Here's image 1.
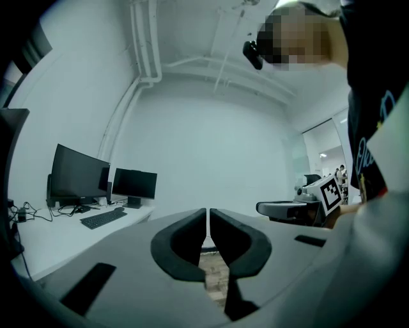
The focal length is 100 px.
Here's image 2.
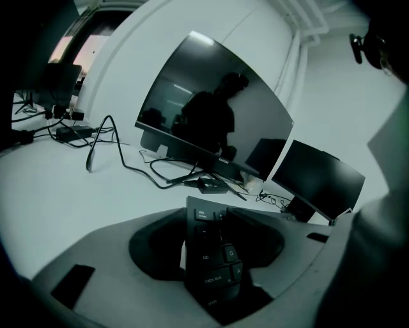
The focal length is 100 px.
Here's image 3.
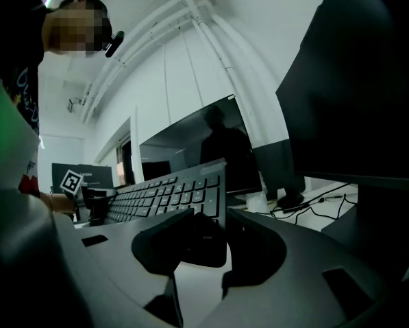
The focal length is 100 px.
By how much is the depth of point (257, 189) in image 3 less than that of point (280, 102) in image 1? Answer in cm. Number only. 212
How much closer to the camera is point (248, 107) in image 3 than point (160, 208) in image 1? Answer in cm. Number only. 76
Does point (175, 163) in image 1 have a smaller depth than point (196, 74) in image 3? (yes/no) No.
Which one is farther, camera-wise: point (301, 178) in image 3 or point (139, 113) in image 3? point (139, 113) in image 3
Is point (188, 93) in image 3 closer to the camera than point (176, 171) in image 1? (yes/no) Yes.
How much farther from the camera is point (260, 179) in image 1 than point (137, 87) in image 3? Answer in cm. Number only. 69
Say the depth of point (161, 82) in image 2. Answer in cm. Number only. 20
